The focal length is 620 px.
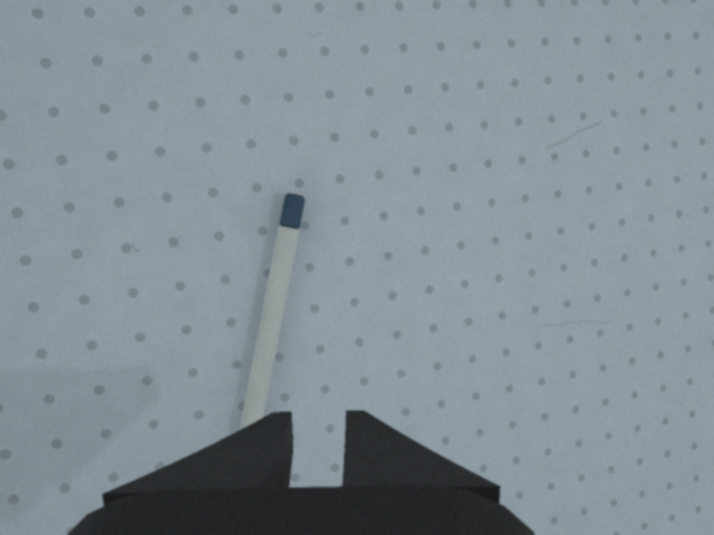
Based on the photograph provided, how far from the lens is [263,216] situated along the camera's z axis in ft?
0.755

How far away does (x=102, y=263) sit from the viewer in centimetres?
21.5

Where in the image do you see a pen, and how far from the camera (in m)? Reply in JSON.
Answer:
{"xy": [272, 309], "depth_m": 0.225}

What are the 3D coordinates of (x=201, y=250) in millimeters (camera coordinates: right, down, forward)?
(-56, -6, 224)

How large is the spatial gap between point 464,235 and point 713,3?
0.540ft

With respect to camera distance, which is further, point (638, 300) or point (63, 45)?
point (638, 300)

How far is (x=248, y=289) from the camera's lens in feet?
0.755

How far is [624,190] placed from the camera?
0.277 m

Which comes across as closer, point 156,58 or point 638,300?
point 156,58

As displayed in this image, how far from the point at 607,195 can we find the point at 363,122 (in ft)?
0.384

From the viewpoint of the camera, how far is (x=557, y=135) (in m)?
0.265

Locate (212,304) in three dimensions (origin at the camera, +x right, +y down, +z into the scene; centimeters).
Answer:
(-5.3, 1.4, 22.7)

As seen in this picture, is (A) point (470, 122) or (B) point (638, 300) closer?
(A) point (470, 122)

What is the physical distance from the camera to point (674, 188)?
0.285 metres

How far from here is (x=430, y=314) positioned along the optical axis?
0.253m

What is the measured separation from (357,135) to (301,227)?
4.2cm

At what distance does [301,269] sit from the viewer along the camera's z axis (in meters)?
0.236

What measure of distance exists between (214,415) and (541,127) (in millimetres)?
177
